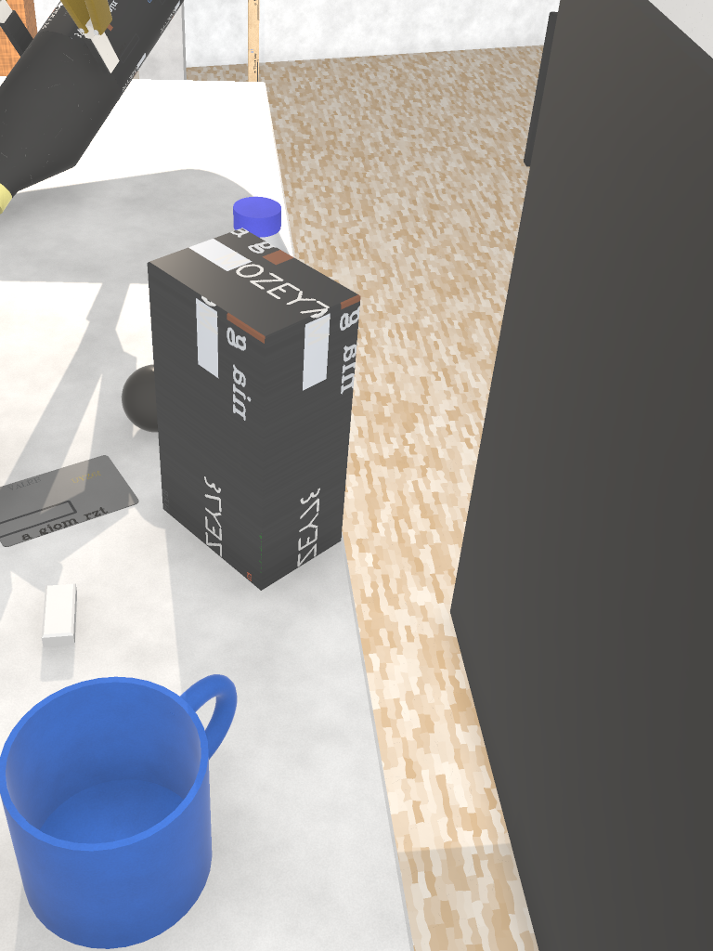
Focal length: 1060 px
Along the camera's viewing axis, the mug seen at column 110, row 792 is 50 cm out.
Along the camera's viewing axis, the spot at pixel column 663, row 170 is 97 cm out.
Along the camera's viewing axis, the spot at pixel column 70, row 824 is 49 cm out.
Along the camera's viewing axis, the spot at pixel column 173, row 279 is 54 cm out.
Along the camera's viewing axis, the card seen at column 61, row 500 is 66 cm out.
